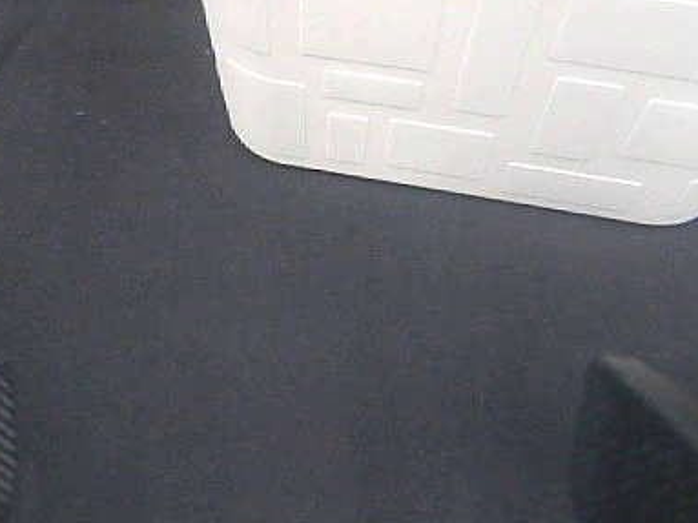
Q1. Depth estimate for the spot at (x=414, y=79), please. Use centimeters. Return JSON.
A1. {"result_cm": 32.1}

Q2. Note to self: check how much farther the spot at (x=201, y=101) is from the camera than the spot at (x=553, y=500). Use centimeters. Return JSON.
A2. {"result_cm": 7.9}

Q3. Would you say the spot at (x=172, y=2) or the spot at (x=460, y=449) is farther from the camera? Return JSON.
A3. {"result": "spot at (x=172, y=2)"}

